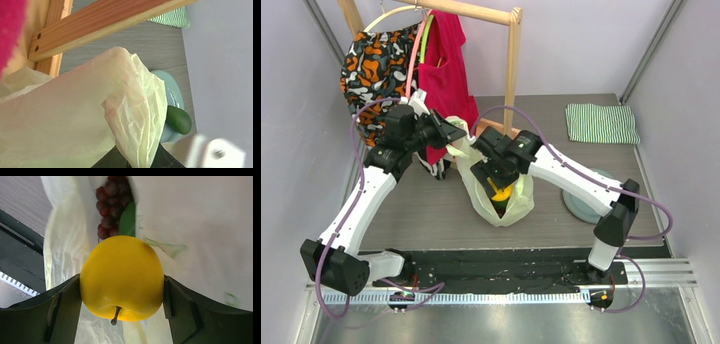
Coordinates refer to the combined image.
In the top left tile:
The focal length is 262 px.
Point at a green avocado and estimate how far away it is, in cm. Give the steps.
Location: (179, 120)
Opposite edges: (174, 131), (182, 109)
Apparent size = √((182 - 174)² + (131 - 109)²) = 23 px
Physical size ≈ 6.4 cm
Depth = focal length × physical size / apparent size = 262 × 6.4 / 23 = 72.9 cm
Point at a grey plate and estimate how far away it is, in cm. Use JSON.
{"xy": [172, 90], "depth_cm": 72.5}
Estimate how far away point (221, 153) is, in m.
0.18
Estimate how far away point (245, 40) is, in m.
0.76
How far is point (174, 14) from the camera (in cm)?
78.1
